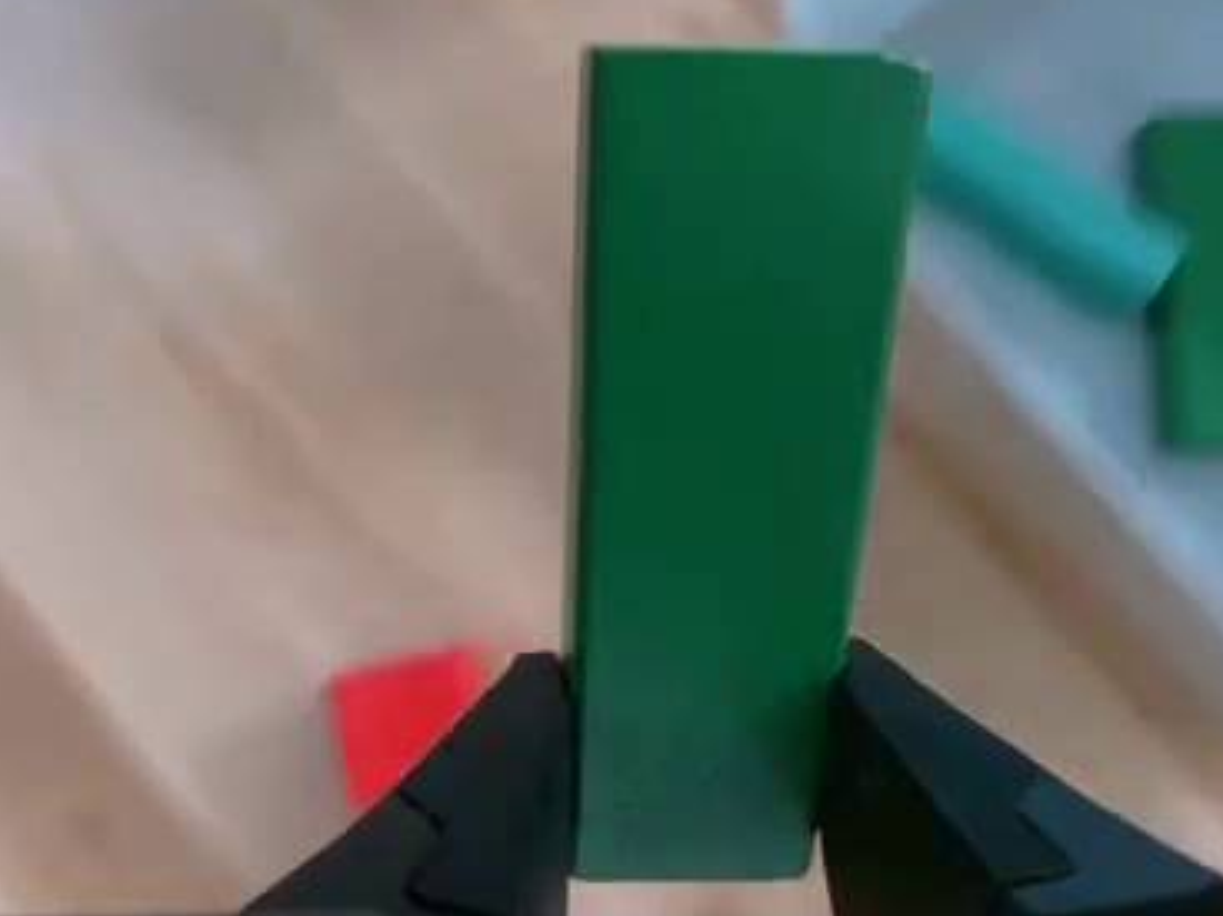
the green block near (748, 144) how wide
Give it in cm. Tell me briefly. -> 2.4 centimeters
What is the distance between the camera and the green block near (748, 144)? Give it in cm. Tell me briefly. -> Roughly 8.1 centimeters.
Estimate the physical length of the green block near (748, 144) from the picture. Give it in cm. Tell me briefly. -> around 7.1 centimeters
